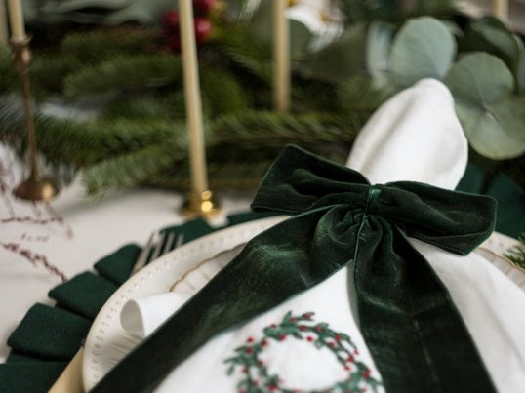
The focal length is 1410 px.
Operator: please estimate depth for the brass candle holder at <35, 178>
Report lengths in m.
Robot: about 1.168 m
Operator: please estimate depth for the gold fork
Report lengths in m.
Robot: about 0.889 m
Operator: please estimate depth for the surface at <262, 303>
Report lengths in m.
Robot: about 0.865 m
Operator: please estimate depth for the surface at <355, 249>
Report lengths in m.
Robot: about 0.908 m
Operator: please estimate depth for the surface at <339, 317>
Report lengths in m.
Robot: about 0.870 m
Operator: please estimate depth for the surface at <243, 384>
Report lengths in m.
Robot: about 0.815 m
